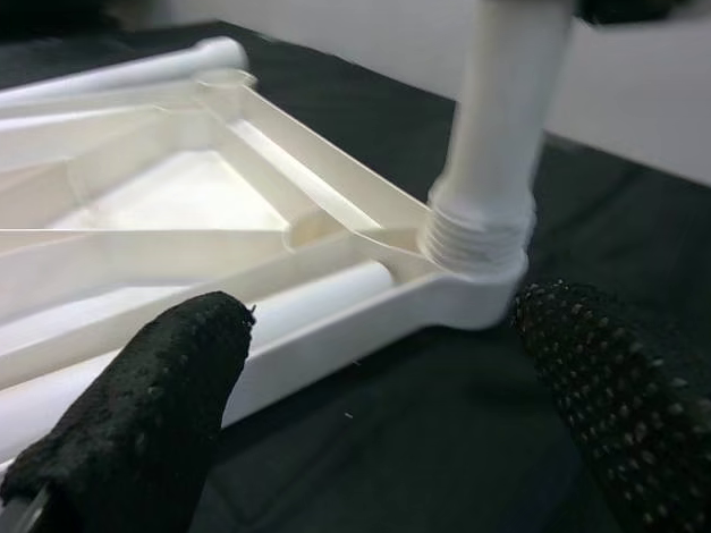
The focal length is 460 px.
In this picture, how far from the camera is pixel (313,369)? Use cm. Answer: 19.1
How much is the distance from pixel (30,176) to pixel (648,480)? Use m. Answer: 0.358
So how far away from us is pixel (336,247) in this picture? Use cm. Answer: 23.0
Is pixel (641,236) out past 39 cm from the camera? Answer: no
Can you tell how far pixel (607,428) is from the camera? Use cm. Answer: 7.1
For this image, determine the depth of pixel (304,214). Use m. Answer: 0.280
